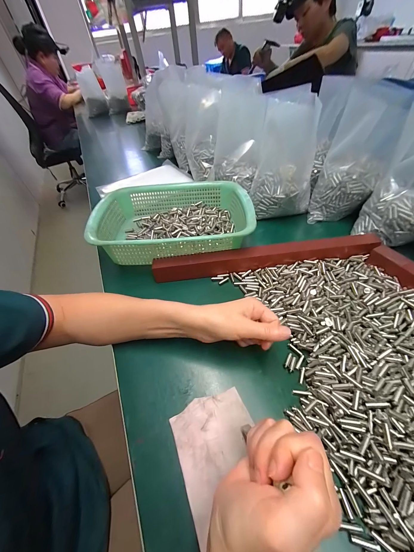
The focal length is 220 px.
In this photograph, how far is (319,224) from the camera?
1.614ft

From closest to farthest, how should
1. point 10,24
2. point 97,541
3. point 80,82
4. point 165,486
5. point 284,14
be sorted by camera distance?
point 165,486 < point 97,541 < point 284,14 < point 80,82 < point 10,24

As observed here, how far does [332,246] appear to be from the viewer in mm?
379

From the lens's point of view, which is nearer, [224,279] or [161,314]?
[161,314]

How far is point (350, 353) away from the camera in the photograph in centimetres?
26.1

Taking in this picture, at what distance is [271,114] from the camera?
0.415m

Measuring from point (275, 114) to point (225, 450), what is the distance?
0.531m

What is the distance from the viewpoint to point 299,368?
27.6cm

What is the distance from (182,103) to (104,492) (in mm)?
866

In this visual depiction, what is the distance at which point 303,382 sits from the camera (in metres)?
0.267

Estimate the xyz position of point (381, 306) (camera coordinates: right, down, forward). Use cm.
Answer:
(25.1, 4.4, 31.4)

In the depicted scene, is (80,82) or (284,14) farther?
(80,82)

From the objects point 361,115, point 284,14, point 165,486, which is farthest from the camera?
point 284,14

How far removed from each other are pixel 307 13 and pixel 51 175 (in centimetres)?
207.1

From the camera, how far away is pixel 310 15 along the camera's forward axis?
0.982 metres

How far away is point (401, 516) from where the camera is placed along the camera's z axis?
18.0cm

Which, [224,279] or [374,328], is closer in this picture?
[374,328]

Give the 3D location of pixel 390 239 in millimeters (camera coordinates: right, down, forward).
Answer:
(332, -67, 394)

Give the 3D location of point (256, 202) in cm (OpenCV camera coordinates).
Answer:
(11.0, -16.5, 48.9)

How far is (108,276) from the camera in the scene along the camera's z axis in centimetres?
42.8

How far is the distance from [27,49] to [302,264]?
2309 mm

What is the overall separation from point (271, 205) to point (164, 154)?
537mm

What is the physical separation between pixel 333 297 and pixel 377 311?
5.9 centimetres
